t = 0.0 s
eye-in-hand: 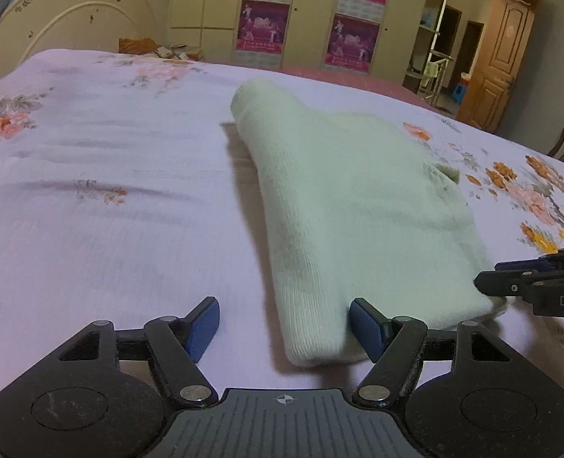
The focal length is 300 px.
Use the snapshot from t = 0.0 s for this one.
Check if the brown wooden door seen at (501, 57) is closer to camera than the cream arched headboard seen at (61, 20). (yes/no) No.
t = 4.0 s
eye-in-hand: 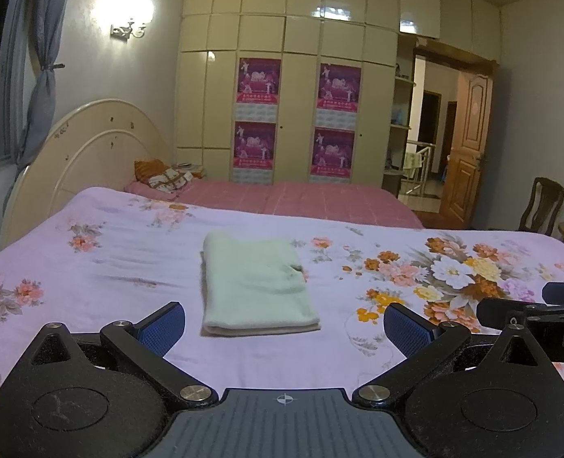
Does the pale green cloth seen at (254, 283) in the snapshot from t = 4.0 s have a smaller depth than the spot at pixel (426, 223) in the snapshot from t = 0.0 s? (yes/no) No.
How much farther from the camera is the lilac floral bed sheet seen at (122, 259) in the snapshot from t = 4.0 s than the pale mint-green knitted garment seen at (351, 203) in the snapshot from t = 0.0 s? 15.4 inches.
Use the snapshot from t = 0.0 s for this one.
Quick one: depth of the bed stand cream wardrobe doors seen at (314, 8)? 76.6 inches.
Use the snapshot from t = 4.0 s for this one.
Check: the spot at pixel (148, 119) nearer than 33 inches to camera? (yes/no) No.
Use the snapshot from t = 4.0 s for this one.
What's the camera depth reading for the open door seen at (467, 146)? 114.7 inches.
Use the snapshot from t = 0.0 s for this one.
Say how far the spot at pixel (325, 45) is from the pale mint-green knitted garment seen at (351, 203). 97.7 inches.
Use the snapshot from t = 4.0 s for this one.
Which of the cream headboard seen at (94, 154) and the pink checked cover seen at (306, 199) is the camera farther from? The pink checked cover.
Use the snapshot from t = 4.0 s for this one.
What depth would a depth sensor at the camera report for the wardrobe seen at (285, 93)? 102.5 inches.
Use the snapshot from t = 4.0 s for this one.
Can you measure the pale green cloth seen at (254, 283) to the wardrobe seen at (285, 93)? 97.2 inches.
